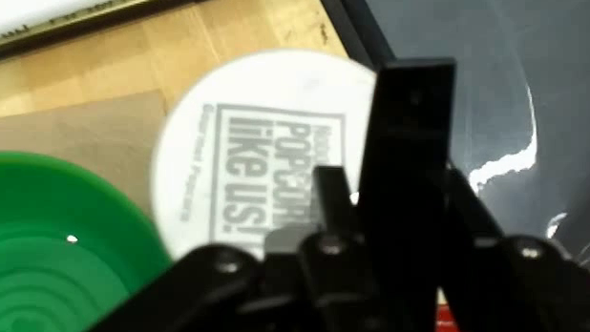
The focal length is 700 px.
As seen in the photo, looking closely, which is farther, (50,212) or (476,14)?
(476,14)

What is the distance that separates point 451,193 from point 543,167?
0.149 metres

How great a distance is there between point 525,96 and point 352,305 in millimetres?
219

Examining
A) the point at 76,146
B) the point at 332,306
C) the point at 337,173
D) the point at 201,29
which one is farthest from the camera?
the point at 201,29

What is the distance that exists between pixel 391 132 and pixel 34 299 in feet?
0.526

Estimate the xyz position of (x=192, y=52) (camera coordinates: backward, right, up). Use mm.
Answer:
(-297, -44, 49)

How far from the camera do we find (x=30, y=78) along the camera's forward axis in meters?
0.284

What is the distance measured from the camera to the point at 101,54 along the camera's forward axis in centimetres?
29.1

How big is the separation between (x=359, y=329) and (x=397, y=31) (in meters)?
0.224

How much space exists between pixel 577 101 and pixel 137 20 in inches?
7.45

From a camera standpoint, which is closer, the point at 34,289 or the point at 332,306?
the point at 332,306

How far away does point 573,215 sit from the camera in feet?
0.930

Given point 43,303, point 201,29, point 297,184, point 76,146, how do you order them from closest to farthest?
point 297,184 < point 43,303 < point 76,146 < point 201,29

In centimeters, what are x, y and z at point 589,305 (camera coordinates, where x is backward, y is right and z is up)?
(-10.5, 4.3, -2.0)

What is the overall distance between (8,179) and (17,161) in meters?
0.017

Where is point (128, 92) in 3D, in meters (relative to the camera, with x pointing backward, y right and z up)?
(-0.289, -0.070, 0.031)

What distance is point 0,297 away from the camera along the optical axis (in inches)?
9.76

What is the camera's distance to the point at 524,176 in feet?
0.941

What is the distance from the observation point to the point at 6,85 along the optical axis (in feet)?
0.927

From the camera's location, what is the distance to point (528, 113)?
0.294 m

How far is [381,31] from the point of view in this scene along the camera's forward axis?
0.302 m

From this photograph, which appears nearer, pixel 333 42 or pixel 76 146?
pixel 76 146

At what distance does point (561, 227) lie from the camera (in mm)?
282
